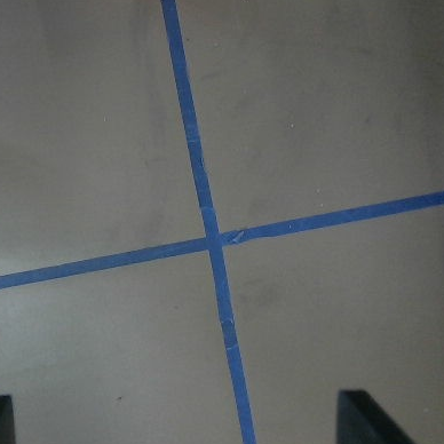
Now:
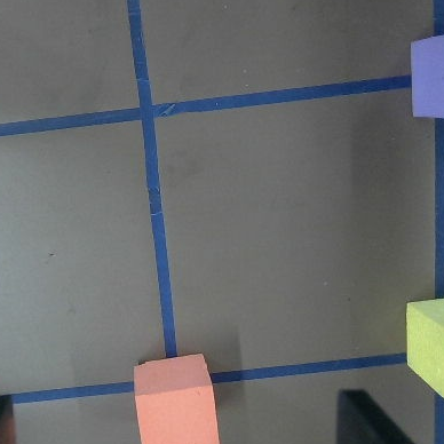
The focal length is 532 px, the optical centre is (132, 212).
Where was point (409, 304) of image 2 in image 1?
out of view
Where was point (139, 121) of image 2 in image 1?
[206, 252]
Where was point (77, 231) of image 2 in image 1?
[146, 372]
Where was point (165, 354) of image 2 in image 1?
out of view
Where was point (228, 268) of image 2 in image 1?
[315, 400]
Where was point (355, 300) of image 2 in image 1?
out of view
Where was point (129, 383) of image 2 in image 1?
out of view
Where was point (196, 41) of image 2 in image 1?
[262, 164]
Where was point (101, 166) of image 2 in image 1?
[168, 302]
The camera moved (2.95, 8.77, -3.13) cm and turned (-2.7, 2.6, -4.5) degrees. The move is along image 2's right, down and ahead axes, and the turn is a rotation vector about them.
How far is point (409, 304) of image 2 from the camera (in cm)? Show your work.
Same point in image 1: out of view, so can't triangulate
Depth ≈ 45.5 cm
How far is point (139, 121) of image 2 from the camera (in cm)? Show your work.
Same point in image 1: (206, 252)
Lens distortion: small
Without the rotation = (206, 252) rotated by (2.7, -2.6, 4.5) degrees = (179, 231)
Disparity in y = 231 − 121 = 110 px
Pixels from centre = 231 − 212 = 19 px
Depth = (focal length × move down − pixels from centre × move ahead) / disparity = (532 × 8.77 − 19 × (-3.13)) / 110 = (4665.64 − (-59.47)) / 110 = 4725.11 / 110 = 43.0 cm
